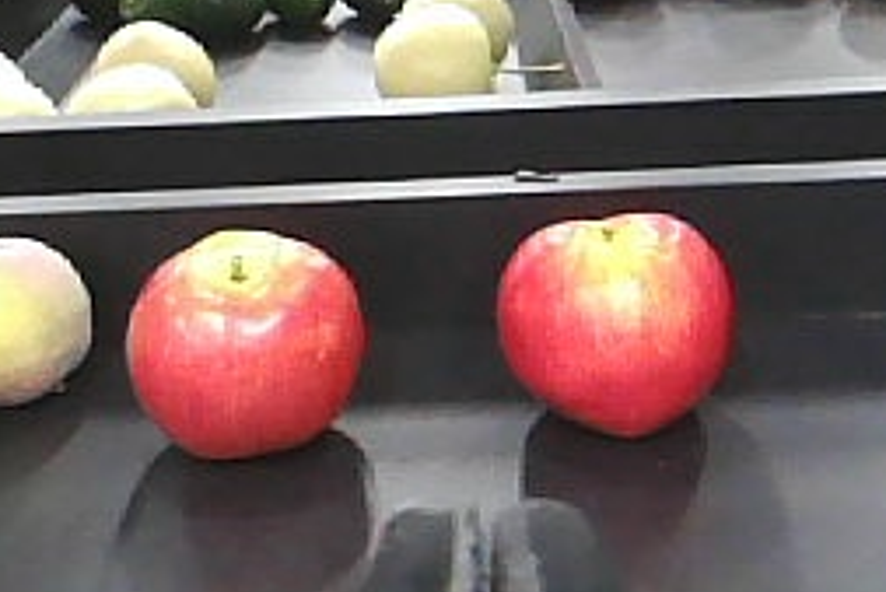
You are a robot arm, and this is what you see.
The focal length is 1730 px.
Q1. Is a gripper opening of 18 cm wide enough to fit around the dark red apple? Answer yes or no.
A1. yes

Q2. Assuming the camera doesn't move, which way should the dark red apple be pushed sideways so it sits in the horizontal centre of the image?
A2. left

